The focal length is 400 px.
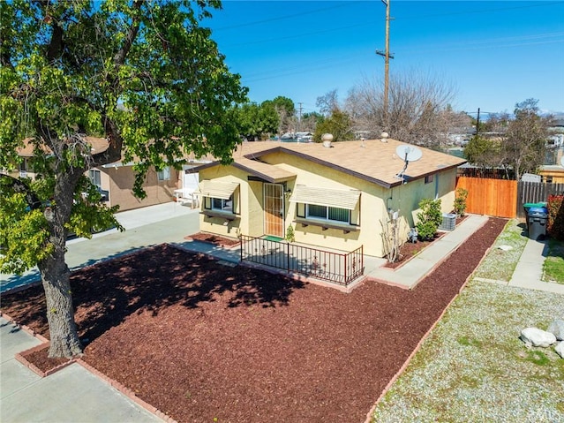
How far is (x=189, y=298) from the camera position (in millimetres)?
10253

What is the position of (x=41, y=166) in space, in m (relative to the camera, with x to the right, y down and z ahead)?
(-4.33, -0.81, 7.27)

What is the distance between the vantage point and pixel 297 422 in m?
5.87

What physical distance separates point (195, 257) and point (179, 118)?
23.6 ft

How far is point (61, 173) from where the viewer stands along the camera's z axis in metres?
7.14

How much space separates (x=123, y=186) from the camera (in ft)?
71.0

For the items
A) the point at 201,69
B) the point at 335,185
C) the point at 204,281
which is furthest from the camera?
the point at 335,185

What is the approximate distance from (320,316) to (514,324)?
165 inches

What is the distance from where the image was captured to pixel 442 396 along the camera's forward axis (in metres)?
6.45

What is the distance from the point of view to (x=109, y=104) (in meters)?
6.64

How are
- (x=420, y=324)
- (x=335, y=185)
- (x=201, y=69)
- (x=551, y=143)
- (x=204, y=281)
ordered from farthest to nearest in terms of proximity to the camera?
(x=551, y=143) → (x=335, y=185) → (x=204, y=281) → (x=420, y=324) → (x=201, y=69)

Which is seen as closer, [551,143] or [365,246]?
[365,246]

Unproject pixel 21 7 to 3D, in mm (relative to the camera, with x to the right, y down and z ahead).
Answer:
(-4192, -3283, 6520)

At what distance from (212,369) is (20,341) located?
171 inches

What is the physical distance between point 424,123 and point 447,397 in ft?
90.0

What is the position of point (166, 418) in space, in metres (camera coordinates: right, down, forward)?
(-1.72, 3.07, 6.01)

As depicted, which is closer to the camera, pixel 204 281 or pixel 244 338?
pixel 244 338

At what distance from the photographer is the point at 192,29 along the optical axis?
728 centimetres

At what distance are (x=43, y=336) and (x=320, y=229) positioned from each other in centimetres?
877

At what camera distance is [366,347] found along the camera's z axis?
7.85m

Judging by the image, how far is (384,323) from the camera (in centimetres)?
884

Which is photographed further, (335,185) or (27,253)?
(335,185)

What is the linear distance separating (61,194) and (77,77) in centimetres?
218
